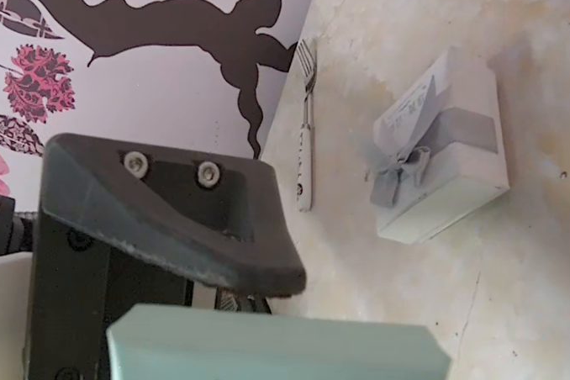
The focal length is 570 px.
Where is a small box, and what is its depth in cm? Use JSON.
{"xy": [440, 139], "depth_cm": 28.4}
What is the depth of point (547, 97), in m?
0.28
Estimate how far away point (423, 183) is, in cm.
29.0
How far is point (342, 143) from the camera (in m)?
0.49
